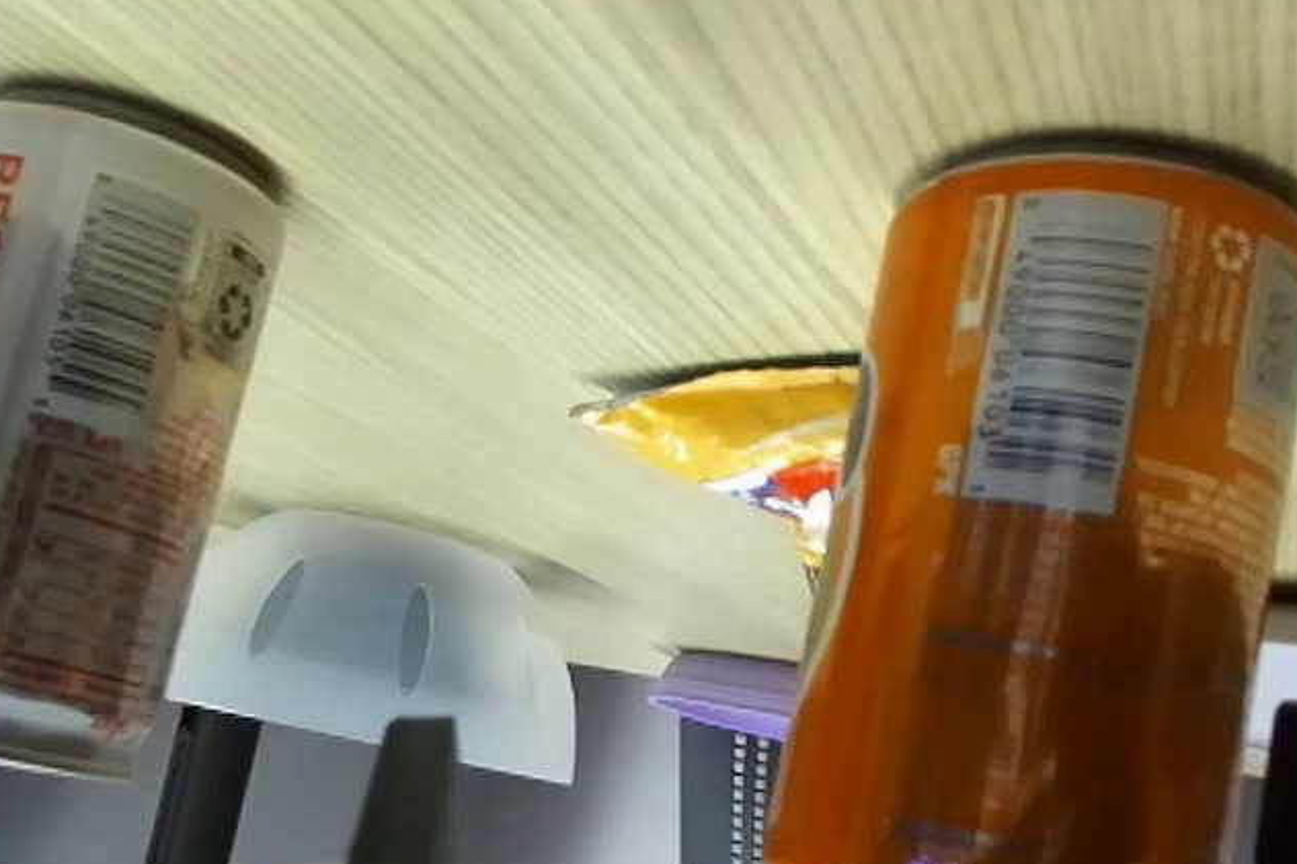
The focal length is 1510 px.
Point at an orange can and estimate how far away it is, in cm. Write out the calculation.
Pixel: (1000, 813)
Opposite edges: (833, 523), (1266, 596)
Apparent size = √((1266 − 833)² + (596 − 523)²) = 439 px
True size ≈ 4.8 cm
Distance = focal length × true size / apparent size = 1510 × 4.8 / 439 = 16.5 cm
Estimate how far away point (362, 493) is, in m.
0.500
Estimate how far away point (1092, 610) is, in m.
0.159
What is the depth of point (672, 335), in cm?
26.1
